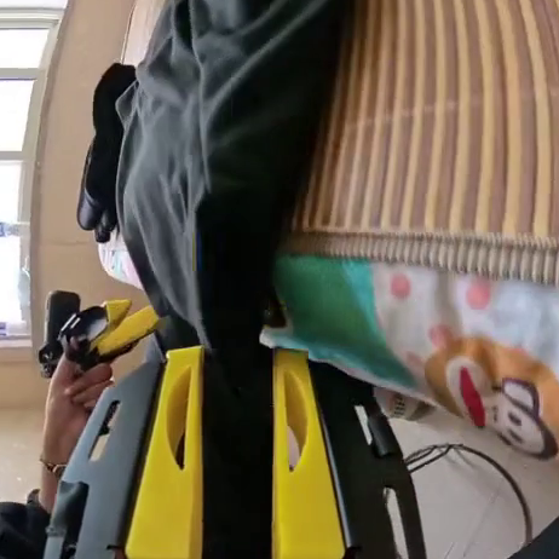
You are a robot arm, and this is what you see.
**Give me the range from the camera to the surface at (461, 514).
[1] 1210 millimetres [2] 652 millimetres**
[2]

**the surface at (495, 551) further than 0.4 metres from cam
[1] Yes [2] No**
[1]

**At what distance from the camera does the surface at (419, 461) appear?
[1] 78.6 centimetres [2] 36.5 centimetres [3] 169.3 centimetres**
[1]

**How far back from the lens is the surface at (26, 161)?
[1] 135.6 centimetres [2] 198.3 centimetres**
[1]

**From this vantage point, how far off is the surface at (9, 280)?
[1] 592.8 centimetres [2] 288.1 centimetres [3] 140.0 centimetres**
[3]

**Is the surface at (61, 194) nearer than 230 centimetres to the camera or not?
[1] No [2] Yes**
[2]

